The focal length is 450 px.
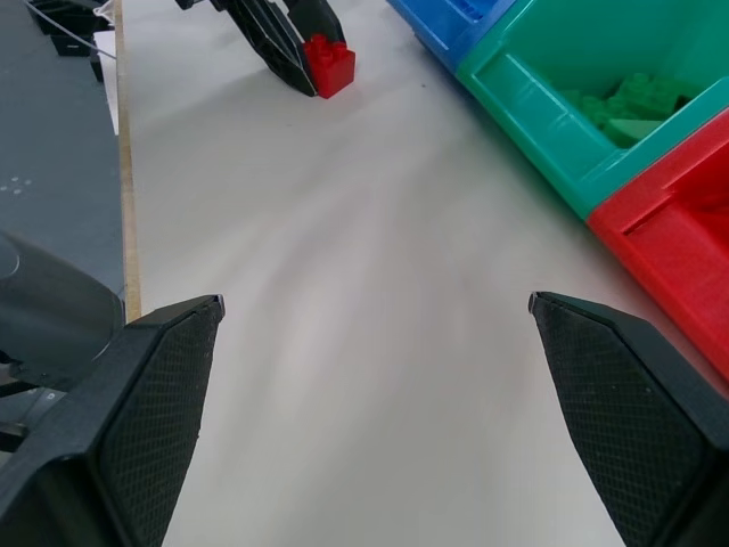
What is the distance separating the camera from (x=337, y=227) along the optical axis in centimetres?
22.5

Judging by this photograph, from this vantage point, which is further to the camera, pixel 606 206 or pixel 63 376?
pixel 63 376

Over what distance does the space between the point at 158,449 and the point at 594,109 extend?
0.904 feet

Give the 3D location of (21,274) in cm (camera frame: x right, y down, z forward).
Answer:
(-25.3, 0.1, 33.3)

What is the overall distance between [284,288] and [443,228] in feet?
0.276

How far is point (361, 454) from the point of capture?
156 mm

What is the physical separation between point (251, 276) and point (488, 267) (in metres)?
0.109

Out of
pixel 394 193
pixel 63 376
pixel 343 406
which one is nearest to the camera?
pixel 343 406

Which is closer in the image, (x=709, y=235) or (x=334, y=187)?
(x=709, y=235)

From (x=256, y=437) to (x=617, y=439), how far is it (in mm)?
122

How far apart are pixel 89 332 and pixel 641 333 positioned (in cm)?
42.2

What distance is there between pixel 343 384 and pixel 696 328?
138 mm

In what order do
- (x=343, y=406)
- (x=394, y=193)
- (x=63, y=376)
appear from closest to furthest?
(x=343, y=406) < (x=394, y=193) < (x=63, y=376)

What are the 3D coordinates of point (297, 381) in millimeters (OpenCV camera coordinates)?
(-23, 42, 174)

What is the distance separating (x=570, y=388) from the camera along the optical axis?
8.6 centimetres

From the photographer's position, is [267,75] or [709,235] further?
[267,75]

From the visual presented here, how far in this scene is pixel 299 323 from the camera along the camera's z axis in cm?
19.0

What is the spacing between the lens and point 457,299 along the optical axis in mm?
198

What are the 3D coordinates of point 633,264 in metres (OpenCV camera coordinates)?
(0.118, -0.003, 0.191)

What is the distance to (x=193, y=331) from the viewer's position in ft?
0.278

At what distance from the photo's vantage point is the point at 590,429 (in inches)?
3.07

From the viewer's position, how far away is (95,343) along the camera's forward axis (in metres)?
0.392

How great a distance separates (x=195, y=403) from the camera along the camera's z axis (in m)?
0.084
